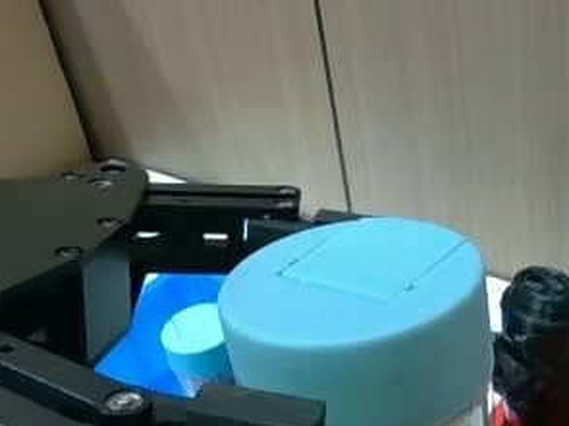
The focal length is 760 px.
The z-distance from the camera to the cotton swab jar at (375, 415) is 0.109 meters.
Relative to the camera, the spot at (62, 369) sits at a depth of 0.114 meters.
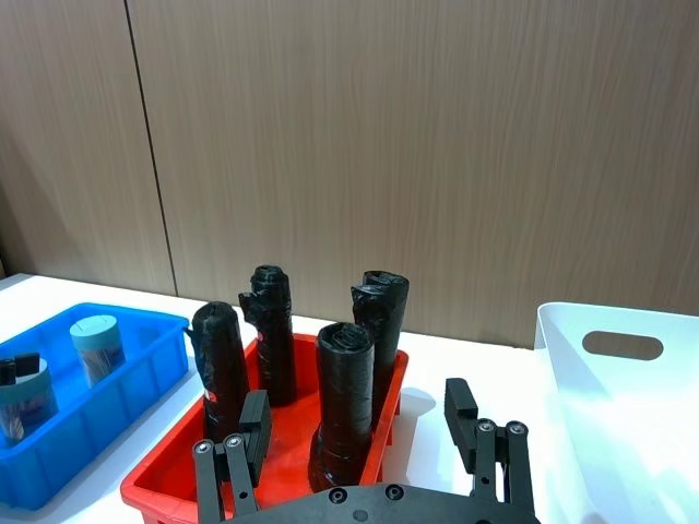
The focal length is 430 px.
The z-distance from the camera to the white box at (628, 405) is 0.476 meters.
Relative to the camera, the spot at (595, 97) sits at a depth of 0.464 meters.
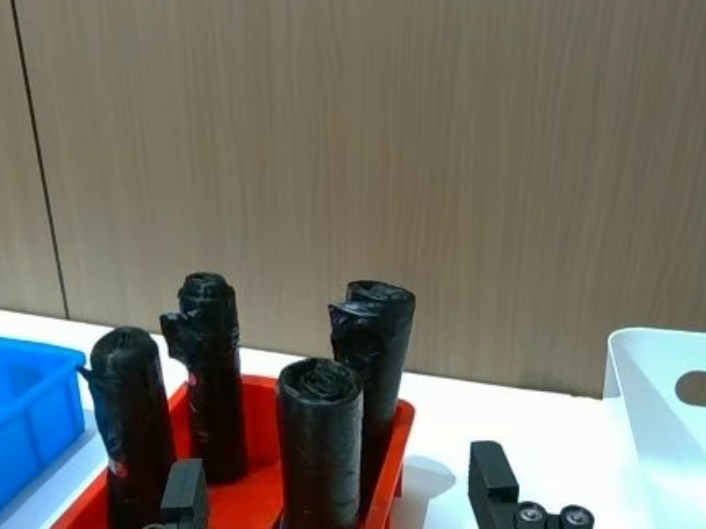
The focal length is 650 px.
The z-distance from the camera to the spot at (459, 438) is 0.552 meters.
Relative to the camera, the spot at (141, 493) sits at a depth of 0.364 meters.
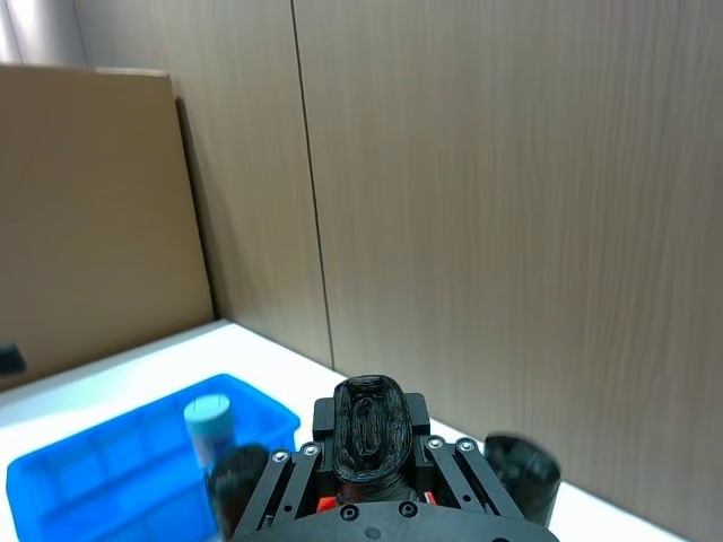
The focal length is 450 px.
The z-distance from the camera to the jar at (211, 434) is 0.470 meters.
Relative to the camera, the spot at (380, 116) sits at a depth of 0.517 meters.
